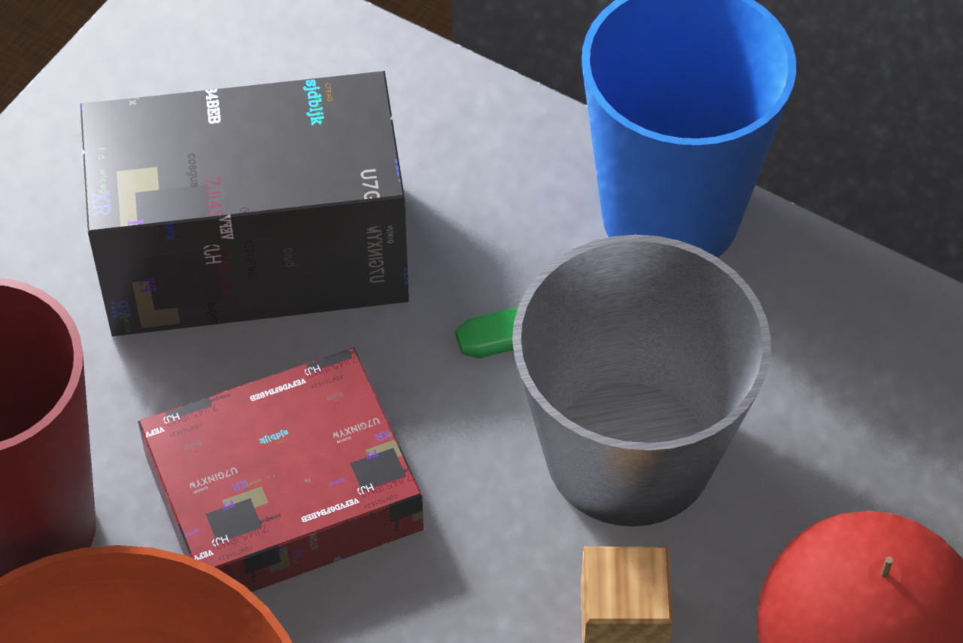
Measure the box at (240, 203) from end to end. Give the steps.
Physical size ~ 11.8 cm
Endpoints: (87, 221), (402, 185)
Size in pixels = sqrt((402 - 87)**2 + (221 - 185)**2) = 317 px
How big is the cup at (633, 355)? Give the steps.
Physical size ~ 10.5 cm
Endpoints: (558, 490), (695, 247)
Size in pixels = sqrt((695 - 558)**2 + (490 - 247)**2) = 279 px
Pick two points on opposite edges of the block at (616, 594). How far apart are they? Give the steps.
Physical size ~ 3.2 cm
Endpoints: (581, 594), (670, 594)
Size in pixels = 670 - 581 = 89 px
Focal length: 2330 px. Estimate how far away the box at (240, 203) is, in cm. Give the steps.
Distance from the camera = focal length * physical size / size in pixels = 2330 * 11.8 / 317 = 86.7 cm
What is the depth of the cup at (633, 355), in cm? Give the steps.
Distance from the camera = focal length * physical size / size in pixels = 2330 * 10.5 / 279 = 87.7 cm
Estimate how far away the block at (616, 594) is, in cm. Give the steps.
Distance from the camera = focal length * physical size / size in pixels = 2330 * 3.2 / 89 = 83.8 cm
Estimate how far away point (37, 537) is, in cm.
82.4
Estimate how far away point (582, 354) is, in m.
0.89
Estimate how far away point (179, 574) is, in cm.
82.0
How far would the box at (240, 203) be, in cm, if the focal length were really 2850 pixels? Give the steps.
Distance from the camera = focal length * physical size / size in pixels = 2850 * 11.8 / 317 = 106.1 cm
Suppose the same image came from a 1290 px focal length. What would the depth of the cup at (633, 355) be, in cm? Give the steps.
Distance from the camera = focal length * physical size / size in pixels = 1290 * 10.5 / 279 = 48.5 cm
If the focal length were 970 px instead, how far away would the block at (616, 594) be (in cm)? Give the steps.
Distance from the camera = focal length * physical size / size in pixels = 970 * 3.2 / 89 = 34.9 cm
